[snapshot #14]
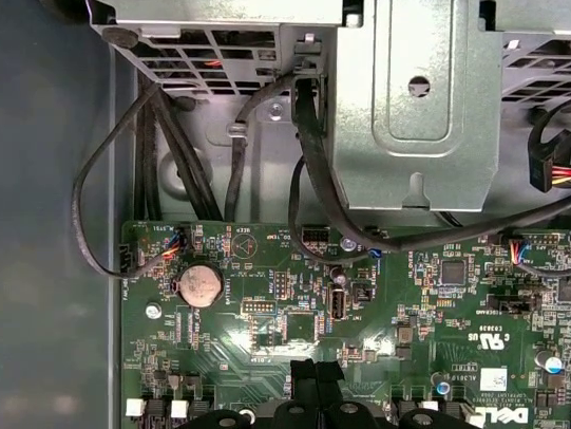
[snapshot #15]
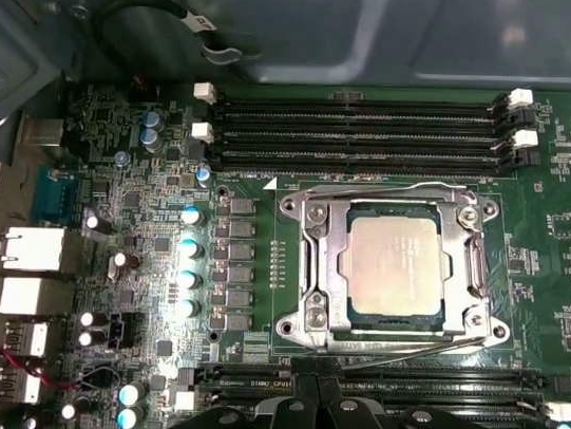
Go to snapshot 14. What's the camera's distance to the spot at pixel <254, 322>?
20.5 cm
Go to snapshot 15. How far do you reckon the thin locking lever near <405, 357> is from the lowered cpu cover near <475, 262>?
5.2 cm
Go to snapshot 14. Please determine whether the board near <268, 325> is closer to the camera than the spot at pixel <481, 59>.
no
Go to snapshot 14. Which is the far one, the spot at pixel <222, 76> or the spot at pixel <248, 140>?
the spot at pixel <248, 140>
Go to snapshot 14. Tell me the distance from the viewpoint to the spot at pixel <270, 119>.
21.2 cm
